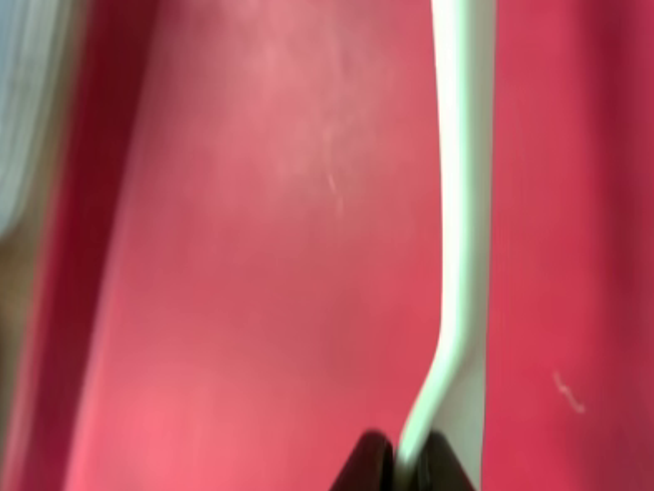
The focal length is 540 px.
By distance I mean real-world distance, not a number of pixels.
| point-to-point distance the spot at pixel (117, 450)–the spot at pixel (400, 92) | 17.0 centimeters. |
| farther target (the spot at pixel (117, 450), the spot at pixel (631, 312)) | The spot at pixel (117, 450). |
| closest between the spot at pixel (177, 441) and the spot at pixel (400, 92) | The spot at pixel (400, 92). |
